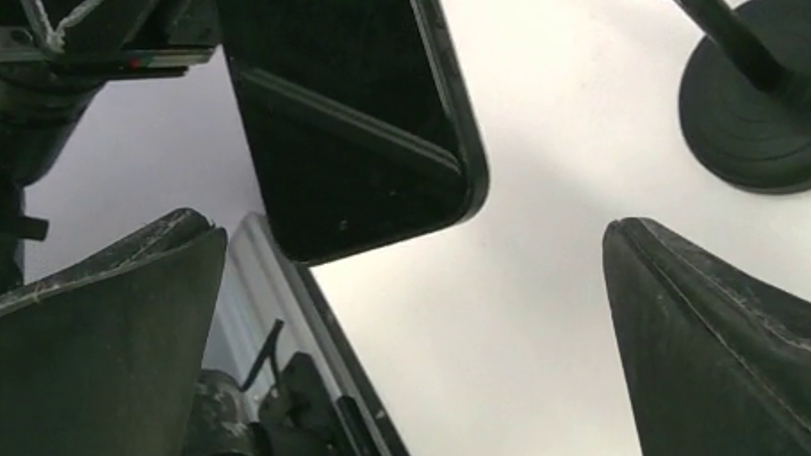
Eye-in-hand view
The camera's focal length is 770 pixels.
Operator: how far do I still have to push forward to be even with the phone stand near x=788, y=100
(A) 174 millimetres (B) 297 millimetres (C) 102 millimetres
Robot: (A) 174 millimetres
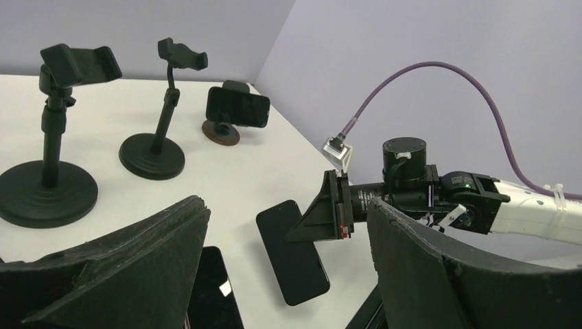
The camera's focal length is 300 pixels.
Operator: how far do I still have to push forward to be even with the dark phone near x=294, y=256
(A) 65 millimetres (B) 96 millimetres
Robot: (B) 96 millimetres
